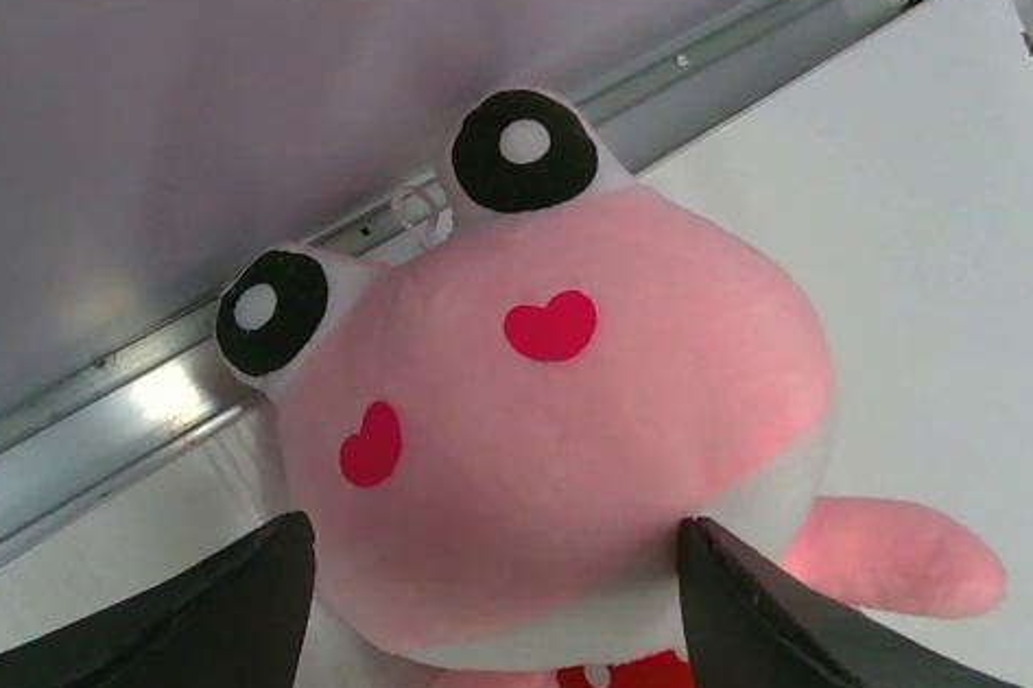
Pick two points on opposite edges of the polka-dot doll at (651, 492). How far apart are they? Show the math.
True size ~ 9.3 cm
Endpoints: (422, 660), (829, 363)
Apparent size = sqrt((829 - 422)**2 + (660 - 363)**2) = 504 px
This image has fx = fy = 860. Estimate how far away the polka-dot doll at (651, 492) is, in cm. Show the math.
Distance from the camera = focal length * true size / apparent size = 860 * 9.3 / 504 = 15.9 cm
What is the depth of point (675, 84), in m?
0.260
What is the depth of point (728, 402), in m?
0.146
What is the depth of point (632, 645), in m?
0.161
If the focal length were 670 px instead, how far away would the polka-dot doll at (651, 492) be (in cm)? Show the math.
Distance from the camera = focal length * true size / apparent size = 670 * 9.3 / 504 = 12.4 cm
